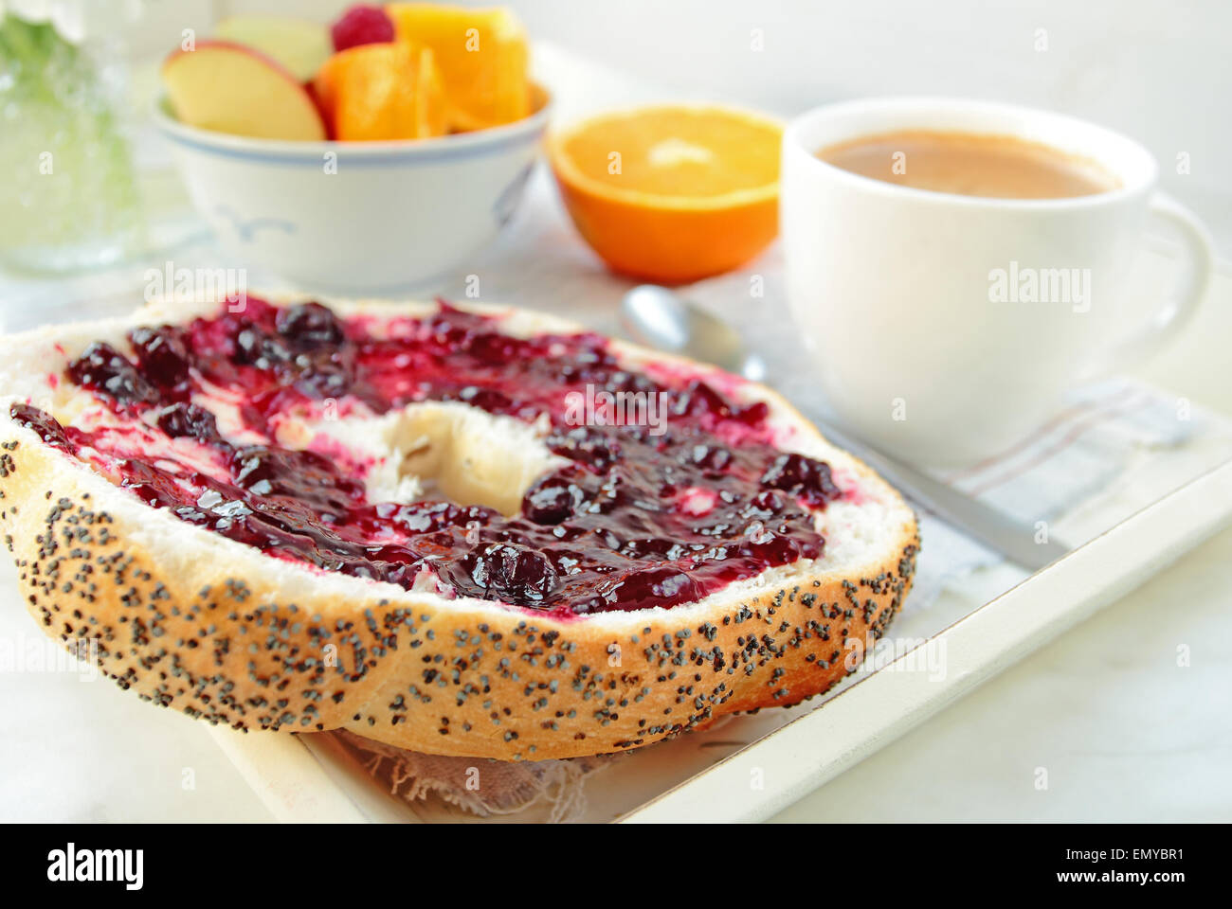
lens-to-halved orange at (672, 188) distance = 21.1 inches
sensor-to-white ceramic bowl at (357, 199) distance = 19.3 inches
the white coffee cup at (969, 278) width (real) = 3.5 inches
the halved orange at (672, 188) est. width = 2.7 inches
